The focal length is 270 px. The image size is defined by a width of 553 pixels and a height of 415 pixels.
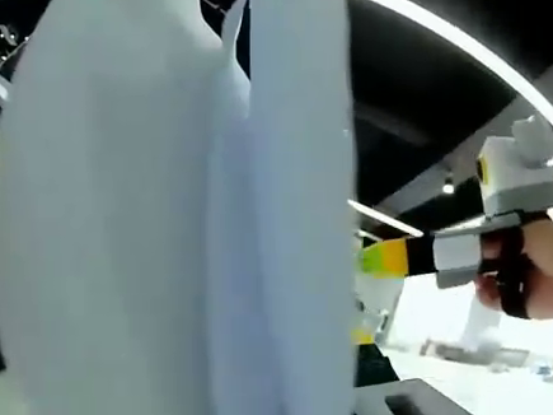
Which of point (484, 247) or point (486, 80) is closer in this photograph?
point (484, 247)

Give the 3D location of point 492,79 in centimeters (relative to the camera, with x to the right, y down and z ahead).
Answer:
(177.2, -104.1, 148.9)

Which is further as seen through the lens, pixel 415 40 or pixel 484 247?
pixel 415 40

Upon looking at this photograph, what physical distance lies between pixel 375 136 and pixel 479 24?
1.901 m

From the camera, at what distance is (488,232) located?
149 mm

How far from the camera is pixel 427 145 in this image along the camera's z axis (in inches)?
104.15

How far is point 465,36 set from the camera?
1120 millimetres

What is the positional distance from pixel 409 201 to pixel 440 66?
2564mm

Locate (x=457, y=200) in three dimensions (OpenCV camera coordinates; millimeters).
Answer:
(2591, -70, 3247)

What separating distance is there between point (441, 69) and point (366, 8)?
819 millimetres

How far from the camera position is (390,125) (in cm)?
269.3

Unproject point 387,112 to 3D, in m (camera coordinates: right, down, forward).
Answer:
(1.163, -0.999, 2.548)

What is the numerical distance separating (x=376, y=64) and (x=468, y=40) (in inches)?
40.03

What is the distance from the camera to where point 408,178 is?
11.155 feet

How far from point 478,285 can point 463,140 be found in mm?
2833

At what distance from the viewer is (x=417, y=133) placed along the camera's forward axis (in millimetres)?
2561

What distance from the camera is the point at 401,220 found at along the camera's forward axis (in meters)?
4.667

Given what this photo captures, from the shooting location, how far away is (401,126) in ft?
8.599

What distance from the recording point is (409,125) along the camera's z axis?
2529 mm

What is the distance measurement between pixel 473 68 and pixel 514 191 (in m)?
2.278
